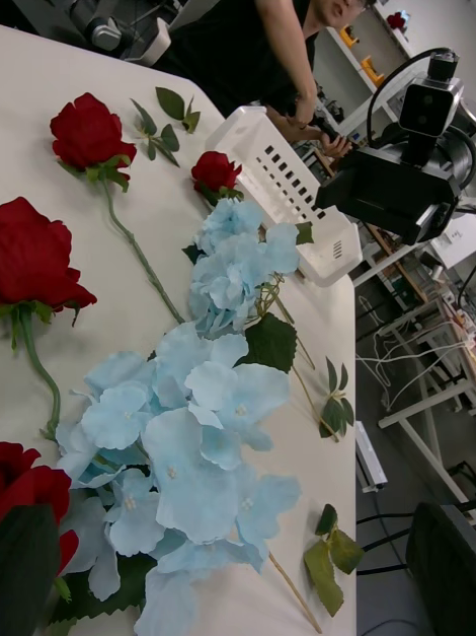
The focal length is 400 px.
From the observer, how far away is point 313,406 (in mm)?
553

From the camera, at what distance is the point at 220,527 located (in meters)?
0.190

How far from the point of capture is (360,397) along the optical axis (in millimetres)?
2785

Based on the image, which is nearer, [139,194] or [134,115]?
[139,194]

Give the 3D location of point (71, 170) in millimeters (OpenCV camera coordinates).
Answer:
(-178, -157, 421)

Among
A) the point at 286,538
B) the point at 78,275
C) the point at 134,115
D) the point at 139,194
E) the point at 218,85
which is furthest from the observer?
the point at 218,85

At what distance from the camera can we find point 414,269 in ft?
9.639

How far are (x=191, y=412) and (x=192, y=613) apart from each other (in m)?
0.110

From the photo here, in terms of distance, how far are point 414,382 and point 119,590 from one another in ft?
13.196

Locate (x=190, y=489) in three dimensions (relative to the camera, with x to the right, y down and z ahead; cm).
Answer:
(-2.3, 8.5, 19.7)

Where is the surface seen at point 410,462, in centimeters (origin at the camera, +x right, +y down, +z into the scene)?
(122.8, 102.6, 281.3)

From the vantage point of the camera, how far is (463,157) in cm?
39.5

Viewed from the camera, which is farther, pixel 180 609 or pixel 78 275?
pixel 78 275

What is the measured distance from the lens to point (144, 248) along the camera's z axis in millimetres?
451

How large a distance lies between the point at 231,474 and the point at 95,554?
0.090 m

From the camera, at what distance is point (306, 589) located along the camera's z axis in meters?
0.348

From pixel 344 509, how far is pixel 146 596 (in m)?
0.329

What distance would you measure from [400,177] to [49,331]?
32.8cm

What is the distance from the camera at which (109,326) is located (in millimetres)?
344

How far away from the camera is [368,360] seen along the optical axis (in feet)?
10.632

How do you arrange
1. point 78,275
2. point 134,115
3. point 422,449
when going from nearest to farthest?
point 78,275, point 134,115, point 422,449

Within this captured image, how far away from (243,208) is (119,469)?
323 mm

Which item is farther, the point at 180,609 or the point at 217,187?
the point at 217,187
